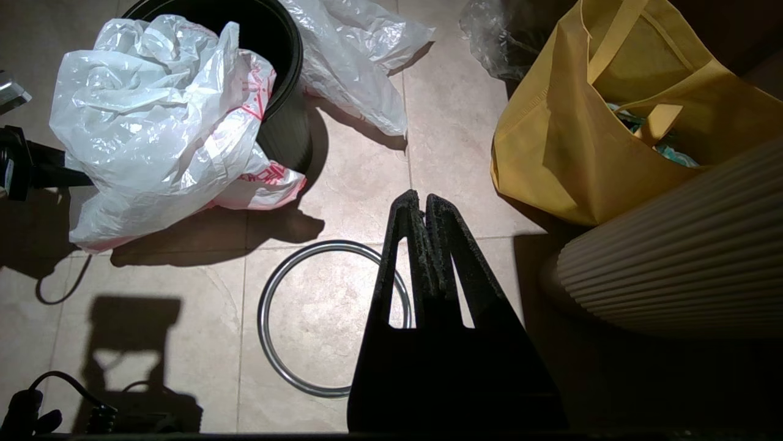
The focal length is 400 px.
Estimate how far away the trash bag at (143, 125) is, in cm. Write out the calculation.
True size ≈ 22.3 cm
Endpoints: (65, 145), (271, 94)
Size in the image = √((271 - 65)² + (145 - 94)²) = 212 px
Distance from the camera = focal length × true size / size in the image = 400 × 22.3 / 212 = 42.1 cm
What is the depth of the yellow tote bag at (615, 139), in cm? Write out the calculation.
True size ≈ 30.1 cm
Endpoints: (551, 212), (700, 43)
Size in the image = √((700 - 551)² + (212 - 43)²) = 225 px
Distance from the camera = focal length × true size / size in the image = 400 × 30.1 / 225 = 53.5 cm
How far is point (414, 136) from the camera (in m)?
0.779
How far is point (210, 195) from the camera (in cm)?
46.3
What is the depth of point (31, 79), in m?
0.774
